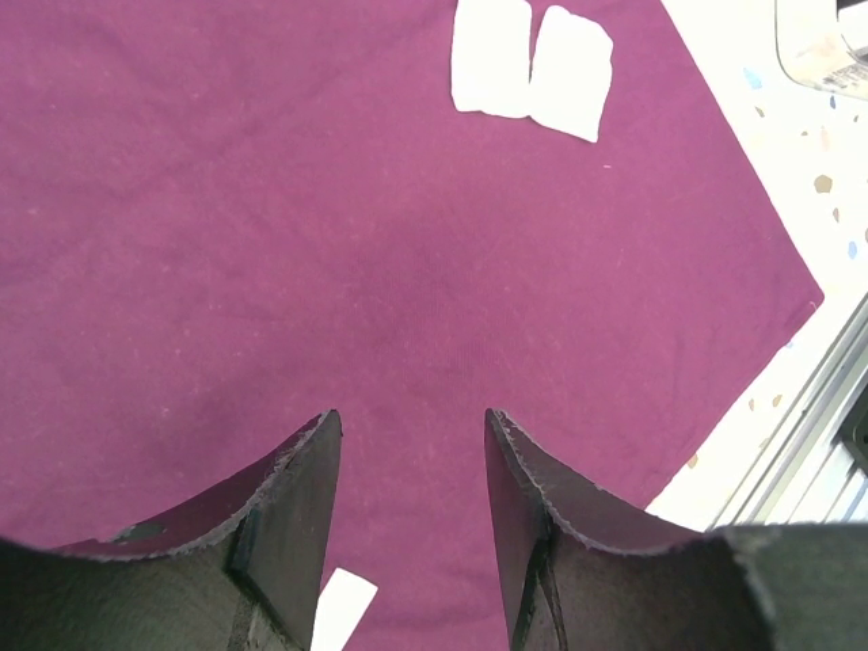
[request] does the tool need to go right to center on the small white packet near (571,73)
[reply] Yes.
[request] From the camera, how far is the small white packet near (571,73)? Tell me briefly.
[reply] It's 31.3 centimetres away.
